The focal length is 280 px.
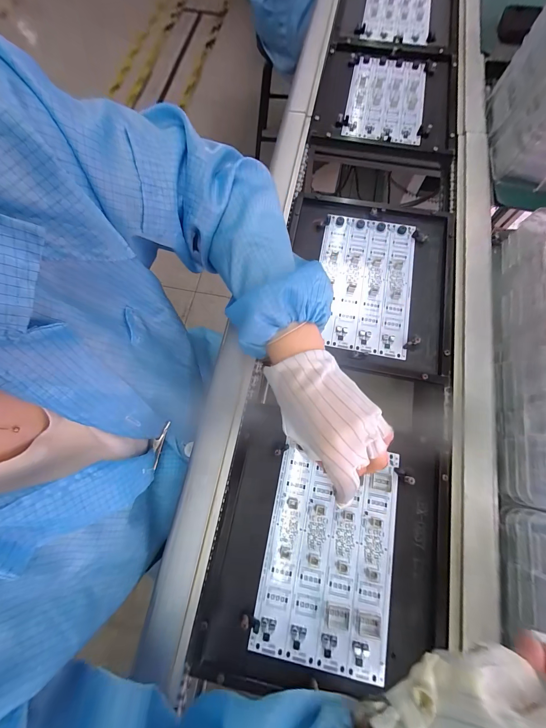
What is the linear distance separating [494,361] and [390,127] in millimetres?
435

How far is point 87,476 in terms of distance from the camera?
0.209m

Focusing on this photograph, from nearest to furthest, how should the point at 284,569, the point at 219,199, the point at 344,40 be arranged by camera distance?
the point at 219,199
the point at 284,569
the point at 344,40

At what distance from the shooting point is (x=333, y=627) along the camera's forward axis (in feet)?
0.904

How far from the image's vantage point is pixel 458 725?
0.508 ft

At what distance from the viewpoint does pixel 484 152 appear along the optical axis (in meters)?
0.452

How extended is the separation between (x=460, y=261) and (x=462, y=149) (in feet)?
0.721

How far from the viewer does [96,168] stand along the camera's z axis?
191 millimetres

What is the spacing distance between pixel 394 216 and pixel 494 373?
26.1 centimetres

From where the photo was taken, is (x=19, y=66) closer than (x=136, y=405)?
Yes

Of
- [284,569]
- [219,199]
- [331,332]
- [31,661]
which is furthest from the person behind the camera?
[331,332]

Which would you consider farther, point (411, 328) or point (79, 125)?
point (411, 328)

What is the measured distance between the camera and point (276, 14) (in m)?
0.964

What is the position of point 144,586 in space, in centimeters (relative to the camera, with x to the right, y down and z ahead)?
(-47.2, 81.8, 103.1)

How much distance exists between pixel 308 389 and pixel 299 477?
0.134 meters

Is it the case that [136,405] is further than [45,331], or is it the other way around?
[136,405]

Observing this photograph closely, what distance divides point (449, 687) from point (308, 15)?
1.579 m

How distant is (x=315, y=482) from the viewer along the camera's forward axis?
317mm

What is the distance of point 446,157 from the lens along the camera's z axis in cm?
45.3

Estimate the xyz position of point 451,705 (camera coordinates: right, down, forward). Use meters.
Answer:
(0.103, 0.196, 0.161)

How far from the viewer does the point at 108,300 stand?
240 mm

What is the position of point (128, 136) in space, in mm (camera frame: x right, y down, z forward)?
(-110, -173, 214)

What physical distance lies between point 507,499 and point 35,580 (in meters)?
0.414
